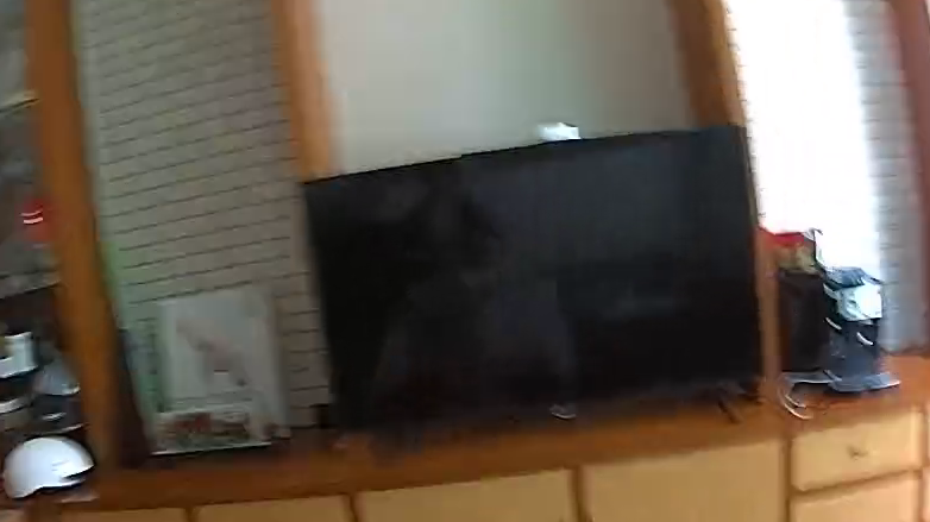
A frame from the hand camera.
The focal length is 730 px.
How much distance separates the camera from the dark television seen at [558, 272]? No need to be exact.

1.91 m

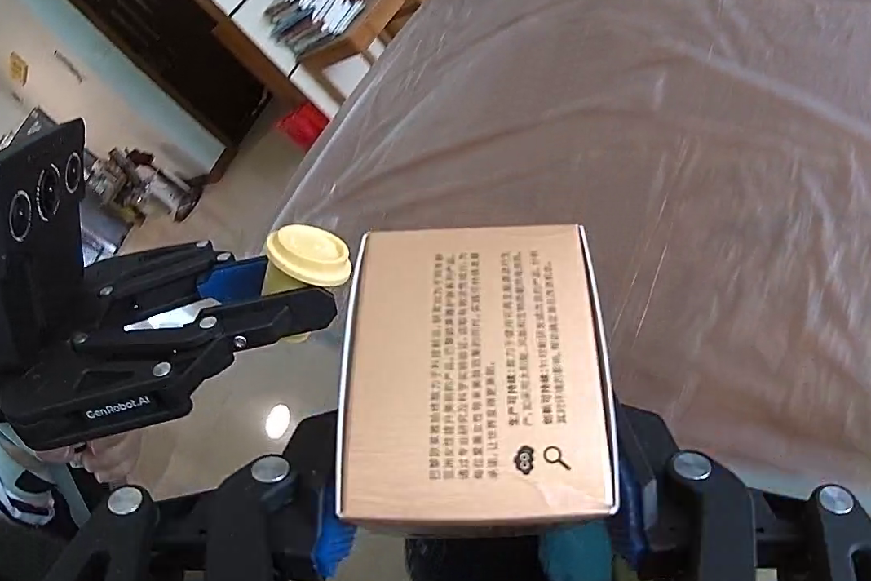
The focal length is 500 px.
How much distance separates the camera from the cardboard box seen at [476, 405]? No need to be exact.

0.07 m

